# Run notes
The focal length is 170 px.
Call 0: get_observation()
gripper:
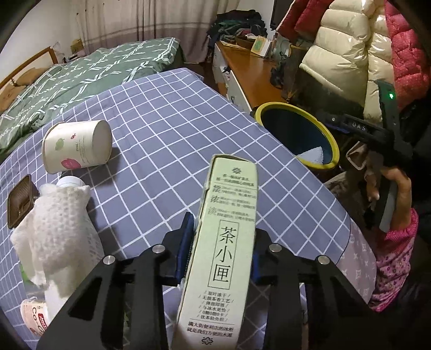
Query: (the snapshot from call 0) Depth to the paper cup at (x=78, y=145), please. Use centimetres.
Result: 13.4 centimeters
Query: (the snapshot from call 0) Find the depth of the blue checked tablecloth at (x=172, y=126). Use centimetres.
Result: 22.2 centimeters
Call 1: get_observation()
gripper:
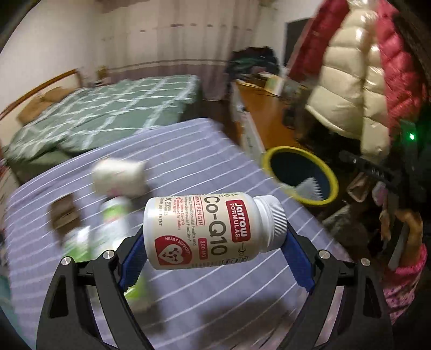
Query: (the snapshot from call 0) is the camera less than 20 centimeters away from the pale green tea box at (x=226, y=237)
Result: yes
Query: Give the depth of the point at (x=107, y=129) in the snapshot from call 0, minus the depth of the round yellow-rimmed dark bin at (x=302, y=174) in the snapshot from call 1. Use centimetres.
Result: -35.2 centimeters
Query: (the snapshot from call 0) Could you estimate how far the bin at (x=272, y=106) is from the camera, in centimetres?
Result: 39.7 centimeters
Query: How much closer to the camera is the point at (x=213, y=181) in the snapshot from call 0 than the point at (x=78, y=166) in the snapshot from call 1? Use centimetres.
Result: 18.9 centimeters
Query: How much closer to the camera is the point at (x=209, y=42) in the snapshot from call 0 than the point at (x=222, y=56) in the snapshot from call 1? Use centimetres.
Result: 64.9 centimeters
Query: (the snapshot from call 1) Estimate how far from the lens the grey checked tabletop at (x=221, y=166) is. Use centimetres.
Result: 33.0 centimeters
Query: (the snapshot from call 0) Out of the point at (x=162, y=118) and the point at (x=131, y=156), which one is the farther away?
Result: the point at (x=162, y=118)
